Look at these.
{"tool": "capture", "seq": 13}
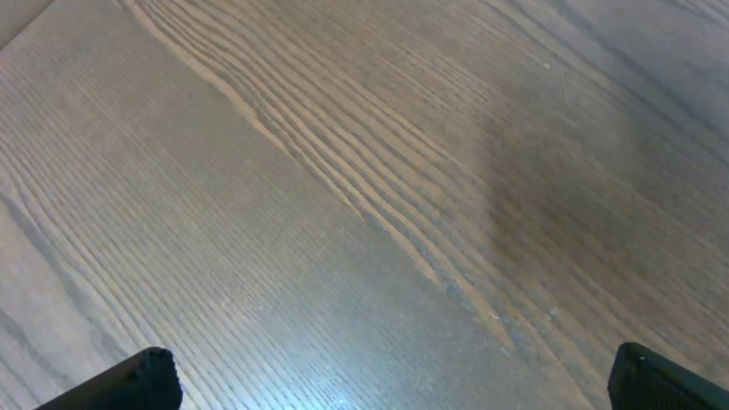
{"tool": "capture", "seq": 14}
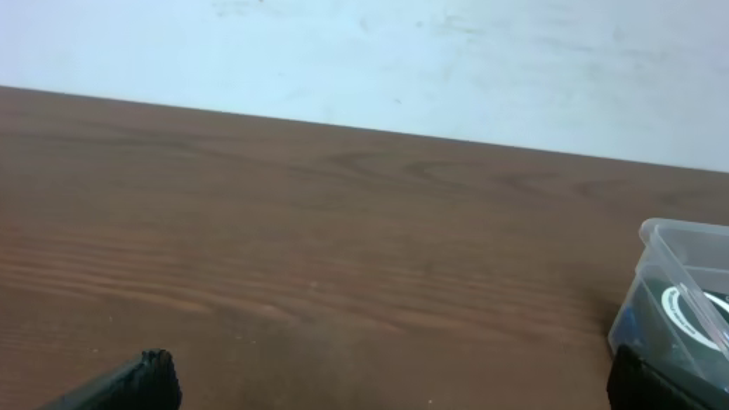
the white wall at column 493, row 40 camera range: 54 centimetres.
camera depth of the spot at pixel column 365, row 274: 37 centimetres.
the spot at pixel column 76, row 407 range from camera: 7 centimetres.
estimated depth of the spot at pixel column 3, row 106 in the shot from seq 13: 41 centimetres.
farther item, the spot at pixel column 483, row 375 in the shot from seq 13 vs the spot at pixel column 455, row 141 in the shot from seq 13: The spot at pixel column 455, row 141 in the shot from seq 13.
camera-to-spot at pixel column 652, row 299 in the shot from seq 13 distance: 29 centimetres.
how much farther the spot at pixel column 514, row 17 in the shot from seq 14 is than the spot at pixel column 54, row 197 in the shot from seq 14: 11 centimetres.
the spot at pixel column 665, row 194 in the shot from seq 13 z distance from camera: 31 centimetres.
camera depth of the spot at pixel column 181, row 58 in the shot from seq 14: 57 centimetres.
